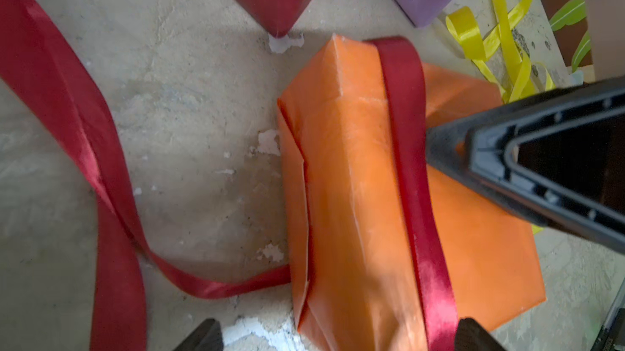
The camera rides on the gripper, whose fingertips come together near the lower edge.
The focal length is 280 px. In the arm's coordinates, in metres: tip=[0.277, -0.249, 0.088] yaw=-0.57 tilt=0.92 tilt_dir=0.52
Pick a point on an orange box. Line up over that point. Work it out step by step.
Orange box: pixel (354, 293)
Spot straight below the gripper: (271, 312)
Gap right in the picture ≈ 0.009 m
Gap up in the picture ≈ 0.013 m
Picture right, in the arm's axes = (cos(yaw), sin(yaw)) = (cos(-0.57), sin(-0.57)) = (0.842, -0.540)
Picture up, in the arm's axes = (-sin(yaw), cos(yaw)) = (0.540, 0.842)
Move = gap right × picture right + gap up × picture up = 0.009 × (0.842, -0.540) + 0.013 × (0.540, 0.842) = (0.015, 0.006) m
New position = tip + move = (0.277, -0.249) + (0.015, 0.006) = (0.292, -0.243) m
Distance to move = √(0.015² + 0.006²) = 0.016 m
Already lined up (within 0.02 m)? 0.016 < 0.02, so yes
